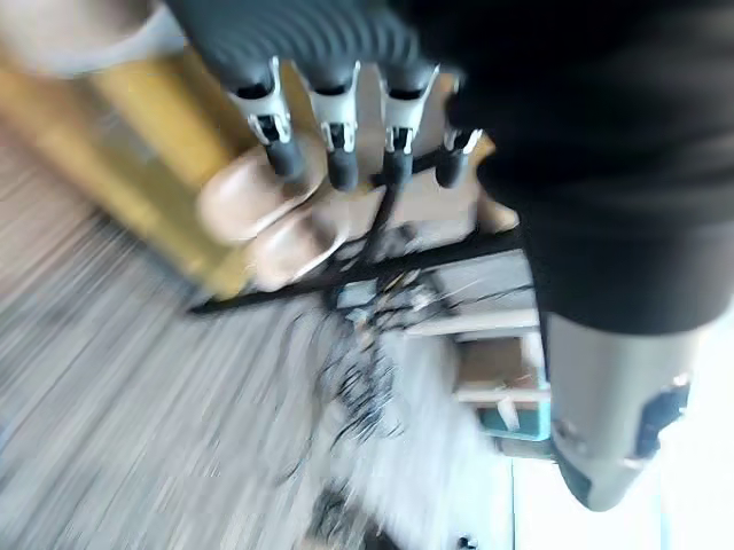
Please tell me the depth of the surface at (x=584, y=248) as seen from the camera. -> About 7.4 centimeters
Out of the surface at (x=319, y=437) and the surface at (x=132, y=234), which one is the farther away? -> The surface at (x=319, y=437)
please estimate depth for the surface at (x=246, y=532) -> About 88.3 centimeters
Which is nearer to us in this shot, the surface at (x=180, y=386) or the surface at (x=410, y=421)? -> The surface at (x=180, y=386)
depth from camera for the surface at (x=318, y=62) -> About 8.0 centimeters
